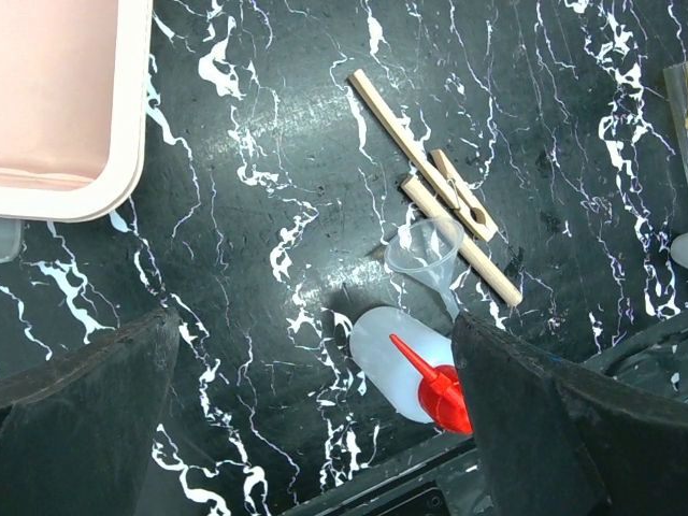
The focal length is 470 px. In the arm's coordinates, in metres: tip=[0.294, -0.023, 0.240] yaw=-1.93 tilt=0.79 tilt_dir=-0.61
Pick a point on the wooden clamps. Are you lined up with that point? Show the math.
Wooden clamps: at (438, 188)
Going straight down, the gripper lands at: (248, 253)
Gap right in the image ≈ 0.154 m
Gap up in the image ≈ 0.051 m
Image right, in the arm's axes = (cos(yaw), sin(yaw)) = (cos(-1.93), sin(-1.93)) = (-0.352, -0.936)
Image up, in the arm's axes = (-sin(yaw), cos(yaw)) = (0.936, -0.352)
Move = gap right × image right + gap up × image up = 0.154 × (-0.352, -0.936) + 0.051 × (0.936, -0.352) = (-0.006, -0.162) m
Goal = tip + move = (0.294, -0.023) + (-0.006, -0.162) = (0.288, -0.185) m
Length of the move = √((-0.006)² + (-0.162)²) = 0.162 m
Lined up (within 0.02 m)? 0.162 ≥ 0.02, so no
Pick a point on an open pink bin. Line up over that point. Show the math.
Open pink bin: at (2, 97)
Going straight down, the gripper lands at: (248, 253)
Gap right in the image ≈ -0.164 m
Gap up in the image ≈ 0.110 m
Image right, in the arm's axes = (cos(yaw), sin(yaw)) = (cos(-1.93), sin(-1.93)) = (-0.352, -0.936)
Image up, in the arm's axes = (-sin(yaw), cos(yaw)) = (0.936, -0.352)
Move = gap right × image right + gap up × image up = -0.164 × (-0.352, -0.936) + 0.110 × (0.936, -0.352) = (0.161, 0.115) m
Goal = tip + move = (0.294, -0.023) + (0.161, 0.115) = (0.455, 0.092) m
Length of the move = √(0.161² + 0.115²) = 0.198 m
Lined up before moving (within 0.02 m)? 0.198 ≥ 0.02, so no
